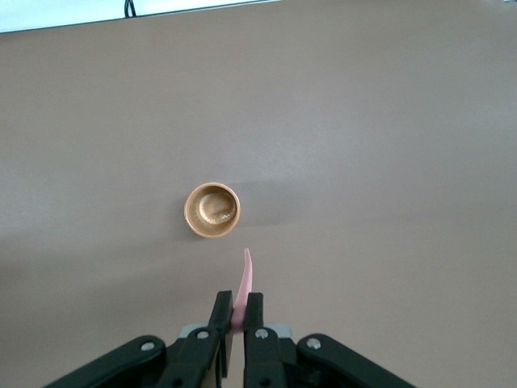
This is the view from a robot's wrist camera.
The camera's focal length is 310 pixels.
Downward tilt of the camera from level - 87 deg
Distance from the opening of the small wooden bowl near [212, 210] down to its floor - 10.5 cm
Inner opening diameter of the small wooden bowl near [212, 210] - 7.4 cm
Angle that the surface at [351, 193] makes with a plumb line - 90 deg
